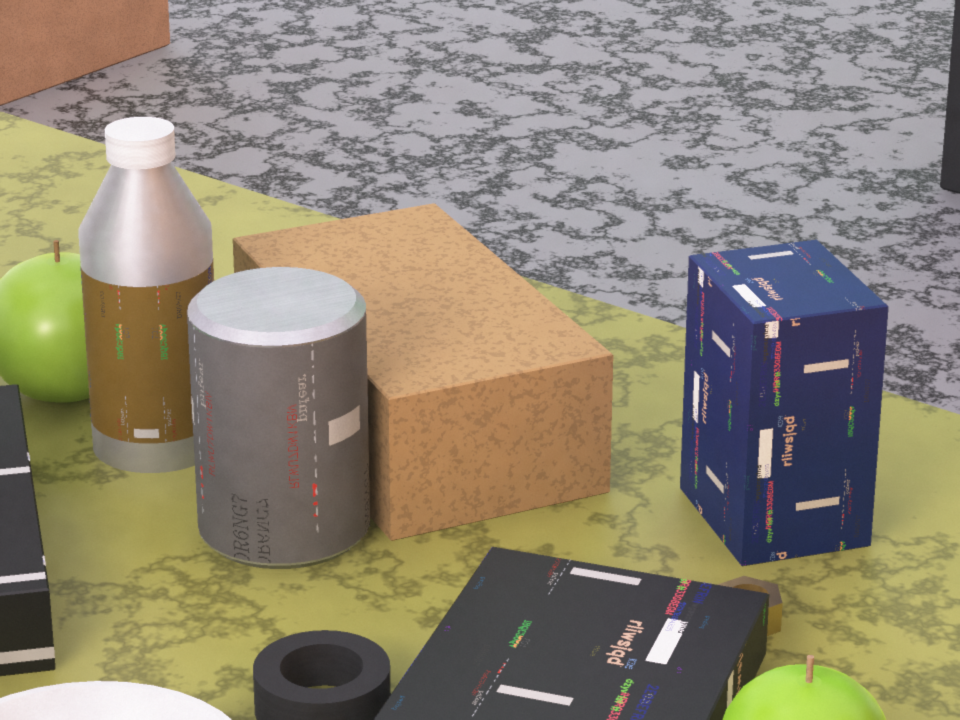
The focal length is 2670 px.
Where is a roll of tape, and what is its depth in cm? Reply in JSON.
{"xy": [321, 667], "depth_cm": 104.0}
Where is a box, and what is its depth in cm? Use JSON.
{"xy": [782, 400], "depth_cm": 109.8}
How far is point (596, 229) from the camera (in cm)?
337.7
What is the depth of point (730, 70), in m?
3.922
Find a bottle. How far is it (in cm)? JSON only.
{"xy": [142, 299], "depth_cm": 116.6}
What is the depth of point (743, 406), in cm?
110.1
